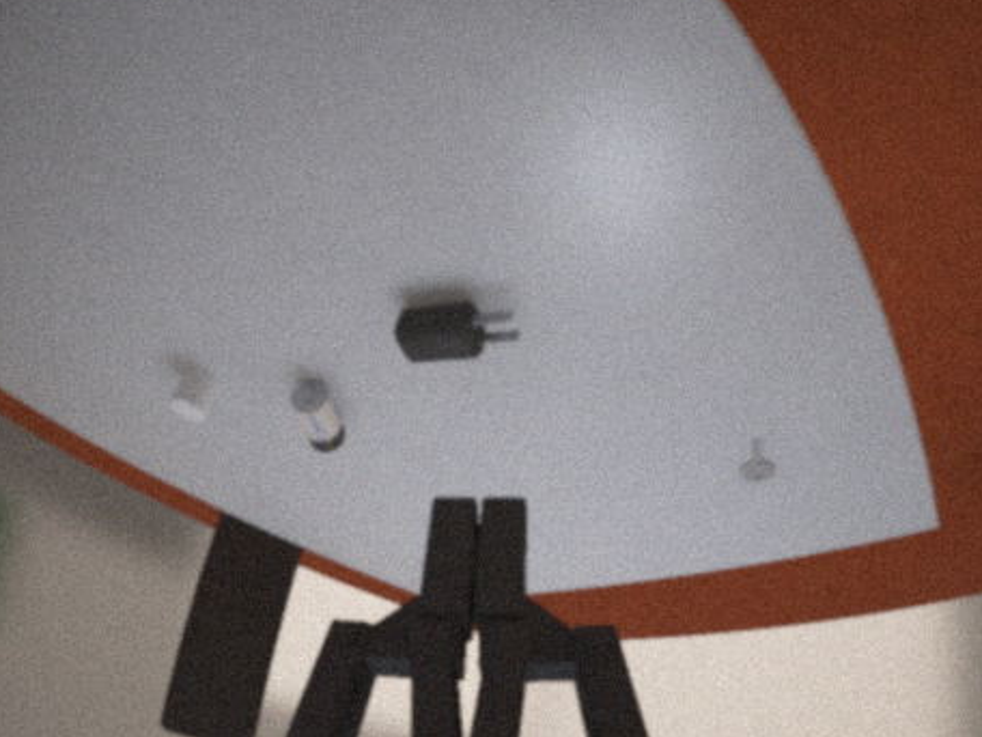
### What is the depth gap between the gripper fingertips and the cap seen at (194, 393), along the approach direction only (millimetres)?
About 182 millimetres, forward only.

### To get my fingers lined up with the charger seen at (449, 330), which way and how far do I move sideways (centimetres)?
About 2.5 centimetres to the left.

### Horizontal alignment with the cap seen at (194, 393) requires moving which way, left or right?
The cap seen at (194, 393)? left.

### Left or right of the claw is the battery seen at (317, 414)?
The battery seen at (317, 414)? left.

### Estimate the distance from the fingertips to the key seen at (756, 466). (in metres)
The key seen at (756, 466) is 0.272 metres away.

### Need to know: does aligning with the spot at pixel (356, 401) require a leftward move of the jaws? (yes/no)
yes

